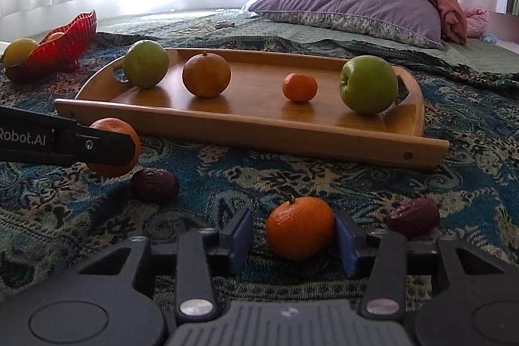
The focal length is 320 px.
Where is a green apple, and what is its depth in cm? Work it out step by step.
Pixel: (369, 89)
Endpoints: (369, 55), (369, 114)
Size in the image = 114 - 55 = 59 px
True size ≈ 5.6 cm
Distance from the camera = focal length * true size / size in the image = 320 * 5.6 / 59 = 30.4 cm
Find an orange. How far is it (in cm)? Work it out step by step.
Pixel: (298, 226)
Endpoints: (271, 246), (329, 207)
Size in the image = sqrt((329 - 271)^2 + (246 - 207)^2) = 70 px
True size ≈ 2.9 cm
Distance from the camera = focal length * true size / size in the image = 320 * 2.9 / 70 = 13.3 cm
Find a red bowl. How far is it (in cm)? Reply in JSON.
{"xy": [60, 54], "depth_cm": 42.0}
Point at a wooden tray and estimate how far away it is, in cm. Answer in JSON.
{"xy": [253, 94], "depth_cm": 34.7}
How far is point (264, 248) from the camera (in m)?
0.156
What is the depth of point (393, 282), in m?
0.066
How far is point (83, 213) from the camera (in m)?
0.158
